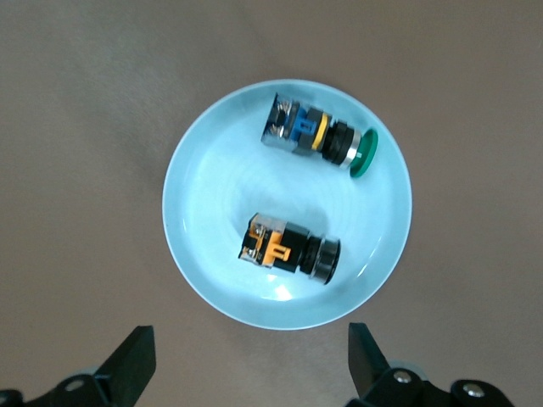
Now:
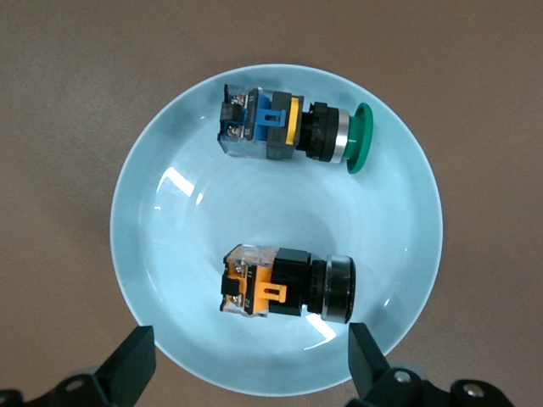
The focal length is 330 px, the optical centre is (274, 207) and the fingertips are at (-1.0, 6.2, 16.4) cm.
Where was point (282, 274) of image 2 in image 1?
[288, 241]
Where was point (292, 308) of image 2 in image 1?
[290, 266]
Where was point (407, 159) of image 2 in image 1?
[395, 176]
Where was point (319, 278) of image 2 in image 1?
[314, 249]
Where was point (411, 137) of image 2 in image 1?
[402, 161]
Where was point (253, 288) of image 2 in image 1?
[266, 246]
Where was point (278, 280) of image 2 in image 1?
[285, 244]
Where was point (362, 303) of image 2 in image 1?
[338, 274]
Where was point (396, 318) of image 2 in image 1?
[359, 290]
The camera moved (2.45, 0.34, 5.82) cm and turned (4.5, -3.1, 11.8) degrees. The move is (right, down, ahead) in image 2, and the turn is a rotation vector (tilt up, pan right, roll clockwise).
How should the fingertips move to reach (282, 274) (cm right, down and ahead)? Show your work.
In image 1: (288, 241)
Lens distortion: small
Corrected for the turn = (288, 241) rotated by (-4.5, 3.1, -11.8) degrees = (316, 262)
Parallax in x = 316 - 282 = 34 px
Pixels from centre = 316 - 274 = 42 px
Depth = (focal length * move right - pixels from centre * move ahead) / parallax = (330 * 2.45 - 42 * 5.82) / 34 = (808.5 - 244.44) / 34 = 564.06 / 34 = 16.6 cm
Right of the camera = (x - centre x) * depth / focal length = (282 - 274) * 16.6 / 330 = 0.4 cm
Down from the camera = (y - centre y) * depth / focal length = (274 - 207) * 16.6 / 330 = 3.4 cm
From the fingertips = (right, down, depth) - fingertips = (0.4, 3.4, 16.6) - (-1.0, 6.2, 16.4) = (1.4, -2.8, 0.2) cm
Is that point where the fingertips would close? no
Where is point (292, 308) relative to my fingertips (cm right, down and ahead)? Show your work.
In image 1: (290, 266)
Lens distortion: small
Corrected for the turn = (290, 266) rotated by (-4.5, 3.1, -11.8) degrees = (323, 287)
Parallax in x = 323 - 292 = 31 px
Pixels from centre = 323 - 274 = 49 px
Depth = (focal length * move right - pixels from centre * move ahead) / parallax = (330 * 2.45 - 49 * 5.82) / 31 = (808.5 - 285.18) / 31 = 523.32 / 31 = 16.9 cm
Right of the camera = (x - centre x) * depth / focal length = (292 - 274) * 16.9 / 330 = 0.9 cm
Down from the camera = (y - centre y) * depth / focal length = (308 - 207) * 16.9 / 330 = 5.2 cm
From the fingertips = (right, down, depth) - fingertips = (0.9, 5.2, 16.9) - (-1.0, 6.2, 16.4) = (1.9, -1.0, 0.5) cm
Is that point where the fingertips would close? maybe
